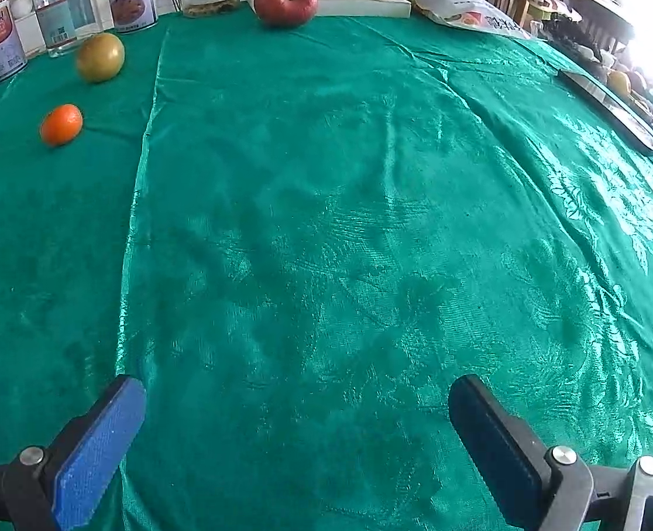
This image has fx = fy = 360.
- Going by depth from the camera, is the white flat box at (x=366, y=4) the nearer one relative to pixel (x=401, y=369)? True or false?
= false
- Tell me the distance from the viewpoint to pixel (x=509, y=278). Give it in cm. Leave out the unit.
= 15.5
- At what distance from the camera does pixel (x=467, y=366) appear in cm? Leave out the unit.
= 12.9
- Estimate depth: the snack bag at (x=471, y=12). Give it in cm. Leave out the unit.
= 36.4
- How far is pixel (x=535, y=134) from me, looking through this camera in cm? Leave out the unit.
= 23.7
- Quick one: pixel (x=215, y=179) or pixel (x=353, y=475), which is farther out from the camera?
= pixel (x=215, y=179)
